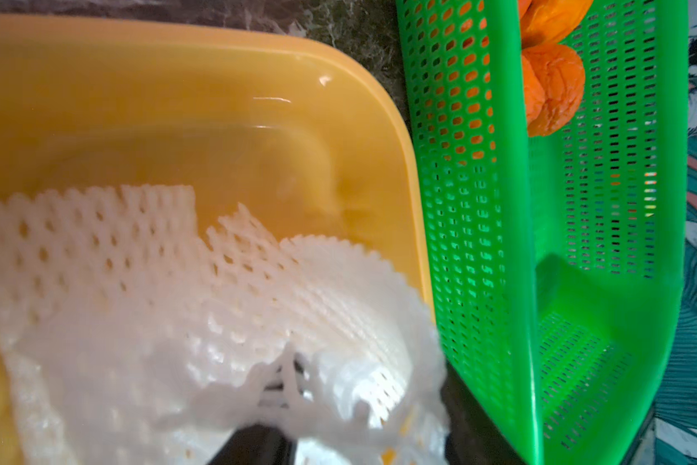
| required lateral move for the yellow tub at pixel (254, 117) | Left |
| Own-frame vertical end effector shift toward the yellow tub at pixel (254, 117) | Up |
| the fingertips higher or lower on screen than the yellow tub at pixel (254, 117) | Lower |
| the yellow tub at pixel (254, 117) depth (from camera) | 0.140 meters |
